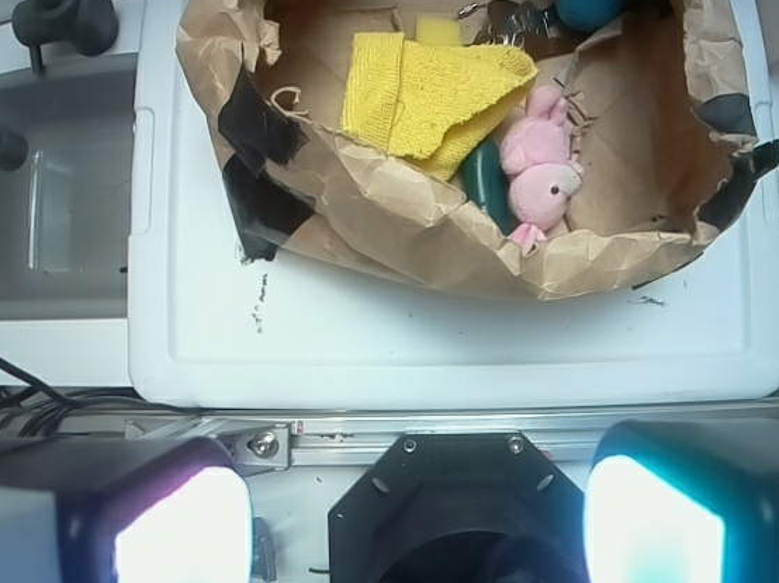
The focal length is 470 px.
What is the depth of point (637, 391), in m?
0.273
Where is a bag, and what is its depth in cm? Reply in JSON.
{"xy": [664, 141], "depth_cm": 27.7}
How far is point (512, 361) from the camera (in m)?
0.274
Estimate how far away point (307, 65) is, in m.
0.285
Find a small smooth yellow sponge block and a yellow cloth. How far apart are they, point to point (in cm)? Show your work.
Small smooth yellow sponge block: pixel (435, 31), depth ≈ 26.0 cm
Yellow cloth: pixel (422, 104), depth ≈ 24.5 cm
Offset in the image plane ≈ 5.0 cm
Depth offset = 26.0 − 24.5 = 1.5 cm
Straight-line distance = √(offset in the image plane² + depth offset²) = √(5.0² + 1.5²) = 5.2 cm
